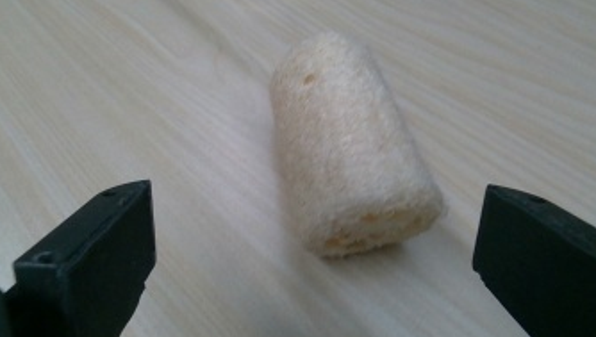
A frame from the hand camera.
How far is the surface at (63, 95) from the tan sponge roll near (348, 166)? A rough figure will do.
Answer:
A straight line from the surface at (63, 95) to the tan sponge roll near (348, 166) would be 156 mm long.
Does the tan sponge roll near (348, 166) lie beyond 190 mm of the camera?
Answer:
nope
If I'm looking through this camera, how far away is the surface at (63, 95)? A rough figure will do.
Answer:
Along the camera's viewing axis, the surface at (63, 95) is 191 mm out.
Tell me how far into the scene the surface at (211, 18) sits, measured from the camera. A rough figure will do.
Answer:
In this image, the depth of the surface at (211, 18) is roughly 231 mm.
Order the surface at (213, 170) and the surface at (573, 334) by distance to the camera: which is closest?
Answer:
Of the surface at (213, 170) and the surface at (573, 334), nearest the camera position is the surface at (573, 334).
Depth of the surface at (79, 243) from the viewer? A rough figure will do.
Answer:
The camera is separated from the surface at (79, 243) by 61 mm.
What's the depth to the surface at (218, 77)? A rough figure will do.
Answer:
In camera coordinates, the surface at (218, 77) has a depth of 205 mm.
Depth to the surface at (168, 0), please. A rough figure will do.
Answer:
Along the camera's viewing axis, the surface at (168, 0) is 237 mm out.
